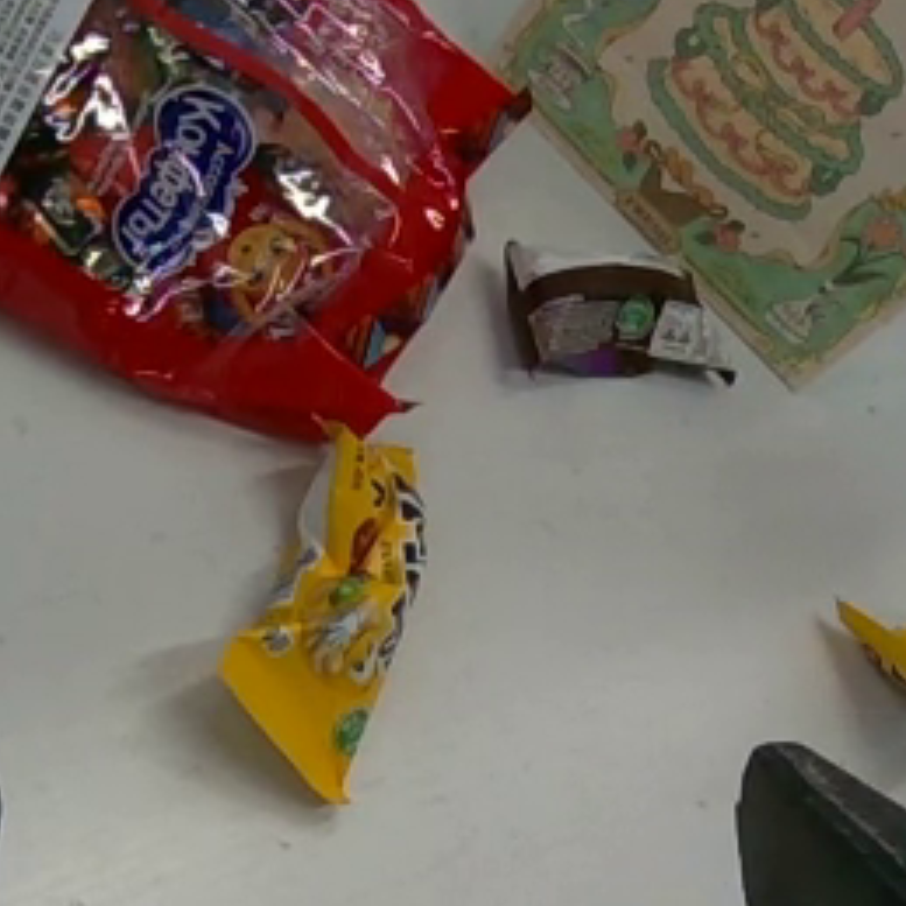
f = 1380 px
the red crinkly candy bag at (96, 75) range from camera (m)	0.430
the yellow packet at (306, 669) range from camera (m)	0.403
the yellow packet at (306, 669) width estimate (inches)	1.6
